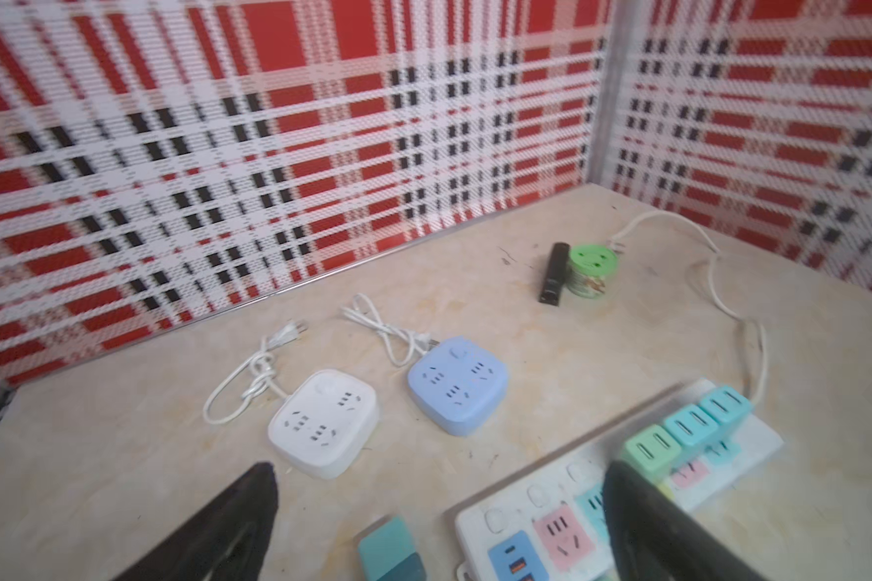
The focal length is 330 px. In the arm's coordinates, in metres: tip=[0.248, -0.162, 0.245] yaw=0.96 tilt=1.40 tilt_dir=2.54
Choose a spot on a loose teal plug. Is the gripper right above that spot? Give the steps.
Loose teal plug: pixel (391, 557)
Where the gripper would land: below the picture
Offset right in the picture ≈ -0.055 m
Offset up in the picture ≈ 0.051 m
Picture right, in the arm's axes = (cos(yaw), sin(yaw)) = (cos(0.96), sin(0.96)) = (0.574, 0.819)
Picture up, in the arm's axes = (-sin(yaw), cos(yaw)) = (-0.819, 0.574)
Move = offset right · picture right + offset up · picture up = -0.055 · (0.574, 0.819) + 0.051 · (-0.819, 0.574) = (-0.073, -0.016) m
Goal = tip + move = (0.248, -0.162) + (-0.073, -0.016) = (0.175, -0.178) m
Length of the move = √((-0.073)² + (-0.016)²) = 0.075 m
Lined up (within 0.02 m)? 0.075 ≥ 0.02, so no
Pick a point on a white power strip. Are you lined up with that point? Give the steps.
White power strip: pixel (476, 536)
Where the gripper would land: below the picture
Offset right in the picture ≈ 0.013 m
Offset up in the picture ≈ 0.059 m
Picture right, in the arm's axes = (cos(yaw), sin(yaw)) = (cos(0.96), sin(0.96)) = (0.574, 0.819)
Picture up, in the arm's axes = (-sin(yaw), cos(yaw)) = (-0.819, 0.574)
Move = offset right · picture right + offset up · picture up = 0.013 · (0.574, 0.819) + 0.059 · (-0.819, 0.574) = (-0.041, 0.045) m
Goal = tip + move = (0.248, -0.162) + (-0.041, 0.045) = (0.207, -0.117) m
Length of the move = √((-0.041)² + 0.045²) = 0.061 m
Lined up (within 0.02 m)? 0.061 ≥ 0.02, so no
